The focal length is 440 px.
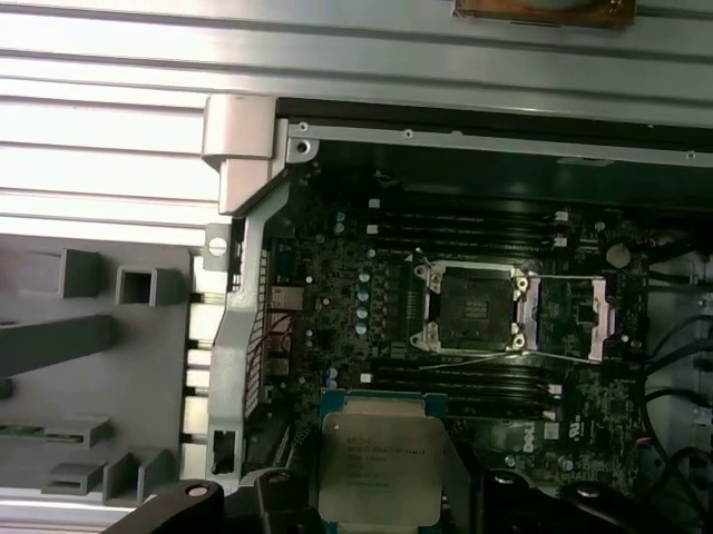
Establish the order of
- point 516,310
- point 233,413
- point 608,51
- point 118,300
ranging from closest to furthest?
point 233,413 → point 118,300 → point 516,310 → point 608,51

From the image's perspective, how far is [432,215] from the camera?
0.357 metres

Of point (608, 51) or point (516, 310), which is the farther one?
point (608, 51)

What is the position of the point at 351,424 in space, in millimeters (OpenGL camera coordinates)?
(-1, -52, -153)

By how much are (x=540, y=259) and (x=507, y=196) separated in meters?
0.059

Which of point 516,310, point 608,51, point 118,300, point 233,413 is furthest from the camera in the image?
point 608,51

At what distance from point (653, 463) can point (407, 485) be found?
0.326 meters

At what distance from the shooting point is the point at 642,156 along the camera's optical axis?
0.690 feet

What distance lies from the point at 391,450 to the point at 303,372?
20.8 centimetres

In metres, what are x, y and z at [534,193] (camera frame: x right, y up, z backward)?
(0.135, 0.060, -0.332)

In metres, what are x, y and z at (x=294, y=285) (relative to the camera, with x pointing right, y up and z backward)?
(-0.046, -0.009, -0.337)

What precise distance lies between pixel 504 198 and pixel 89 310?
1.164ft

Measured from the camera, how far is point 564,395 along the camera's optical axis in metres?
0.357

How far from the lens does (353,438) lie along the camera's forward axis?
15.3cm

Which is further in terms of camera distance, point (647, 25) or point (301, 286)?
point (647, 25)

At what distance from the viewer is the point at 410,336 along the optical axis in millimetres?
356

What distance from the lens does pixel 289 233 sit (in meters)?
0.334

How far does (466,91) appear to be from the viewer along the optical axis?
385 millimetres

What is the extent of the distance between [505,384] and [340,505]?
23.7 cm

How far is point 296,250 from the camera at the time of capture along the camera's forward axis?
14.04 inches

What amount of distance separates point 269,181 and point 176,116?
0.220 meters

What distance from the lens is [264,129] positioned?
0.207 metres
